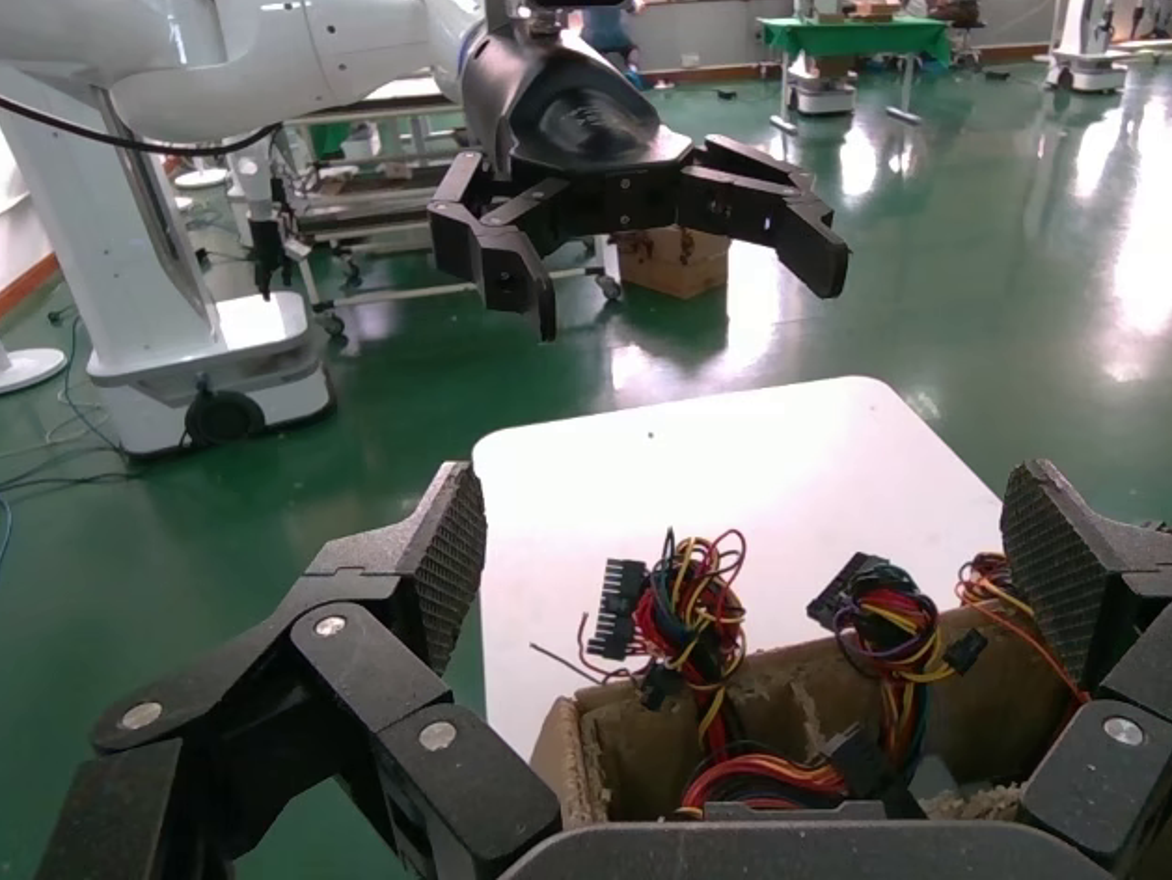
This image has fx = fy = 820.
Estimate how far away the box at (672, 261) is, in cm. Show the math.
Actual span ≈ 38.8 cm
Edges: (618, 259), (728, 264)
Span in pixels = √((728 − 618)² + (264 − 259)²) = 110 px
Distance = focal length × actual span ÷ span in pixels = 820 × 38.8 ÷ 110 = 289.2 cm
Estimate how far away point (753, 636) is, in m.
0.716
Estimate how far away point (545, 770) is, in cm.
35.3
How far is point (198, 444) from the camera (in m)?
2.191
